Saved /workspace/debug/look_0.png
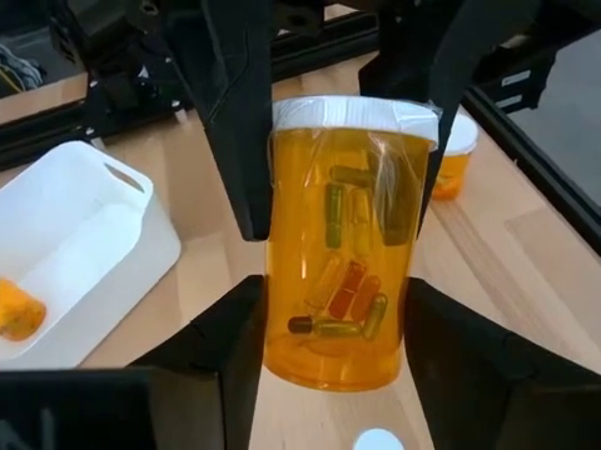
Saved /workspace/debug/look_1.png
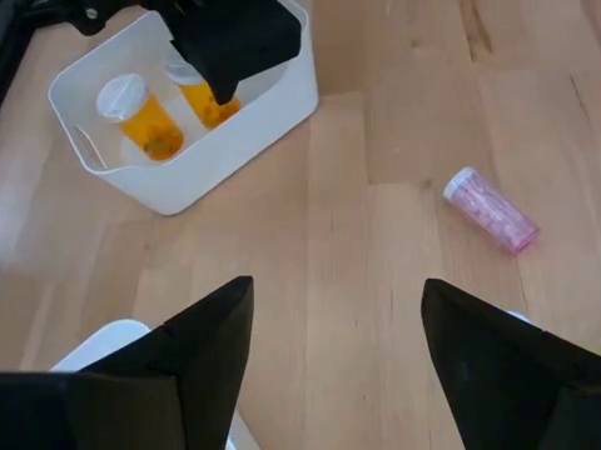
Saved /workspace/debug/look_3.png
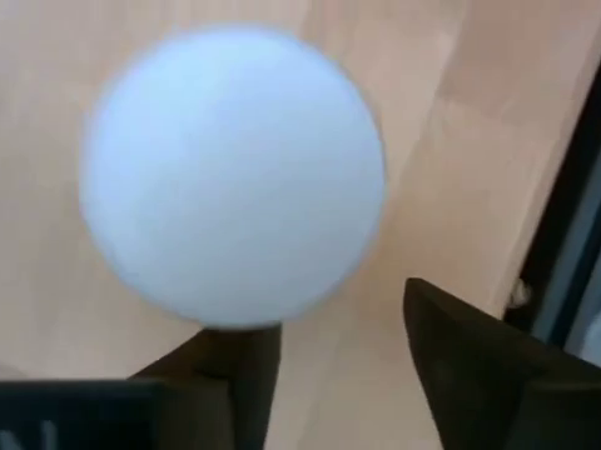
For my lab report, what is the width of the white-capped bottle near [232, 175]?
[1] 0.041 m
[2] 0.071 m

1

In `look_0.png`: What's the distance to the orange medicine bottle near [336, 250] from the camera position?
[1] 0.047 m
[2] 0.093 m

2

